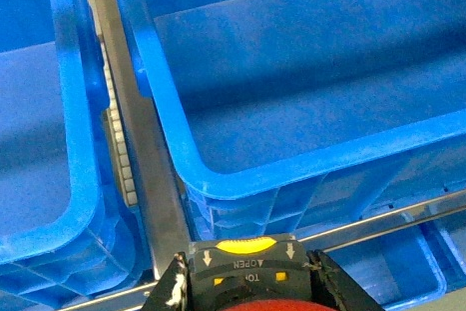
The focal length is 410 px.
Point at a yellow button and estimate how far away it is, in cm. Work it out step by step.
Position in the image: (239, 247)
Opposite edges: (219, 248), (273, 244)
Apparent size = √((273 - 219)² + (248 - 244)²) = 54 px
Physical size ≈ 1.2 cm
Distance = focal length × physical size / apparent size = 410 × 1.2 / 54 = 9.1 cm
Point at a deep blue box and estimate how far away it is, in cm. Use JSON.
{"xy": [11, 225], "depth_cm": 37.9}
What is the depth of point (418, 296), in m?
0.711
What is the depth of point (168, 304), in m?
0.074
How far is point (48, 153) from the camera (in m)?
0.411
